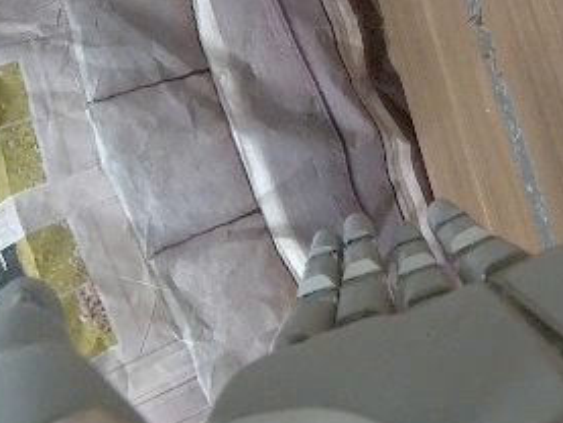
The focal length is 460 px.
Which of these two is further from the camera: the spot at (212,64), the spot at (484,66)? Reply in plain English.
Probably the spot at (212,64).
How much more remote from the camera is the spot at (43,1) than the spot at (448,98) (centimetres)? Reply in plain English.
Something like 23.1cm.
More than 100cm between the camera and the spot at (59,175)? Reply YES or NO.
NO
